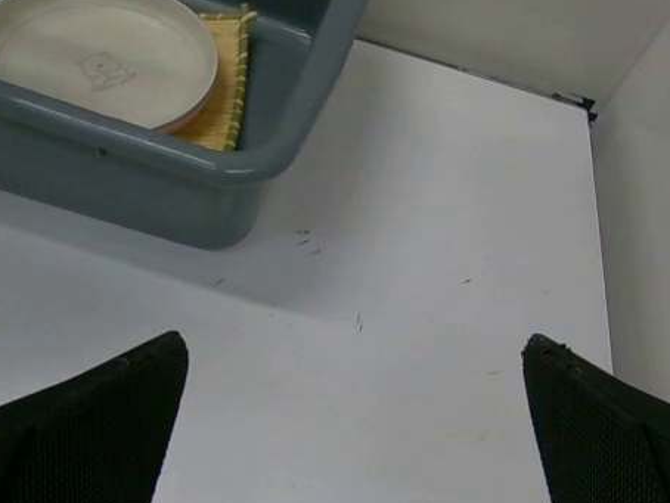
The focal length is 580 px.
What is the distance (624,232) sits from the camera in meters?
0.587

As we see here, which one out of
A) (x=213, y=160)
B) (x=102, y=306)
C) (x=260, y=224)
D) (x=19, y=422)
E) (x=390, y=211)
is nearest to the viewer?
(x=19, y=422)

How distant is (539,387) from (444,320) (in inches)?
14.40

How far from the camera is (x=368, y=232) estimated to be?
0.525m

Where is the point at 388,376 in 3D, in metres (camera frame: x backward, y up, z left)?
(-0.454, -0.099, -0.043)

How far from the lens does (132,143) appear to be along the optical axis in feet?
1.163

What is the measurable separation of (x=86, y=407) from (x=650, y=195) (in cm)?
58.6

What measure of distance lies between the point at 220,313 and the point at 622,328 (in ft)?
1.248

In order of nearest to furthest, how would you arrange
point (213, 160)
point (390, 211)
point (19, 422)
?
point (19, 422), point (213, 160), point (390, 211)

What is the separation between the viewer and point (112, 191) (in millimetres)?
426

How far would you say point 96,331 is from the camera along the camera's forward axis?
16.95 inches

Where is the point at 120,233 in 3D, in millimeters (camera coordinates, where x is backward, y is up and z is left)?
(-477, 14, 172)

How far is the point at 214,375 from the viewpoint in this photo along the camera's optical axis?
0.429m

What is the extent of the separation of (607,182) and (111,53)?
1.768 feet

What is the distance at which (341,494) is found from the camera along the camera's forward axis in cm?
39.9

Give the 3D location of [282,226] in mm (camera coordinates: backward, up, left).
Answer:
(-511, 21, 45)

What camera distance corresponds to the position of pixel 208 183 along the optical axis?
0.362 m

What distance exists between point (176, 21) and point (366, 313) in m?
0.343

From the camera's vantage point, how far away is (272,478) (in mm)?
397

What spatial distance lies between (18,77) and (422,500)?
18.73 inches

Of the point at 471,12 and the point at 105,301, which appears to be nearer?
the point at 105,301

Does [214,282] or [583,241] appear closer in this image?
[214,282]

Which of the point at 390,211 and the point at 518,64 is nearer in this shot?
the point at 390,211
